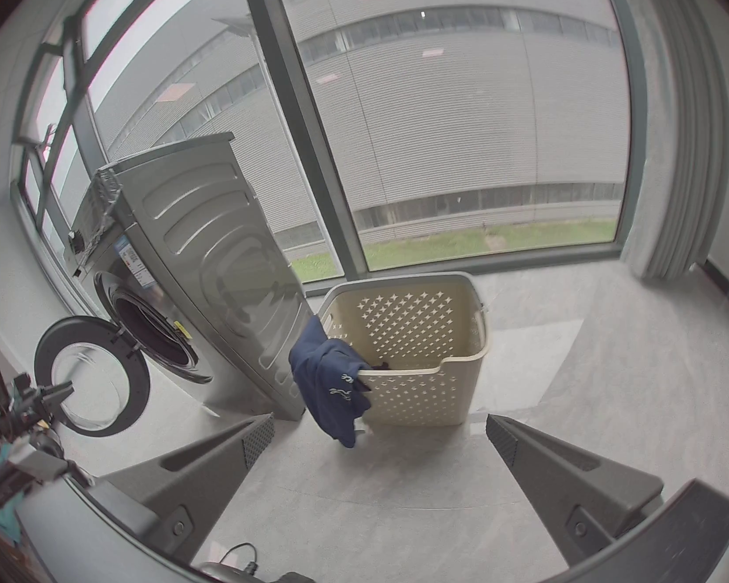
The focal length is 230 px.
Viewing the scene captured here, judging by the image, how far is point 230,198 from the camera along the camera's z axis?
0.523 metres

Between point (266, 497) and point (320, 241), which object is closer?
point (266, 497)

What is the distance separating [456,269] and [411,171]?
1.638 ft

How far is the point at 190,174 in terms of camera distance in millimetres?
404

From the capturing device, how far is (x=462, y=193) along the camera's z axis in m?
0.893

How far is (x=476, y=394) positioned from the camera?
0.593m

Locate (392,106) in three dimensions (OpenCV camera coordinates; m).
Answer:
(0.098, -0.711, 0.727)

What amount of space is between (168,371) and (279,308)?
1.704ft

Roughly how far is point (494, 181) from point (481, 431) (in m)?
0.942

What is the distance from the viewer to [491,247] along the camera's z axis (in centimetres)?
102.1

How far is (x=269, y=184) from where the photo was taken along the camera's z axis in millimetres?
947

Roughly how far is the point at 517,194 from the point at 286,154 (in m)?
1.008

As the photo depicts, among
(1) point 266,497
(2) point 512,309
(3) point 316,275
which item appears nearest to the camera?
(1) point 266,497

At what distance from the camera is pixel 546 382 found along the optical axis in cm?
53.7

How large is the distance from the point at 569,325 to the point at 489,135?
792 millimetres

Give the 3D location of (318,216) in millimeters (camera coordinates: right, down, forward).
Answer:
(-210, -341, 1003)

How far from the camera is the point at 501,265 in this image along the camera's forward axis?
0.996m

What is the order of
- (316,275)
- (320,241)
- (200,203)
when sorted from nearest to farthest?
(200,203) → (320,241) → (316,275)

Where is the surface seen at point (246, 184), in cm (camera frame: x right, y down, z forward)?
(-34.0, -30.9, 58.3)

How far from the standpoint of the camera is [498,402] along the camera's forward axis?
0.549 meters

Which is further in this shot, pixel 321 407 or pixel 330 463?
pixel 330 463

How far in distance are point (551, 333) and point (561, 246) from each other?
0.584 meters

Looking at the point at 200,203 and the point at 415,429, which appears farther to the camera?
the point at 415,429
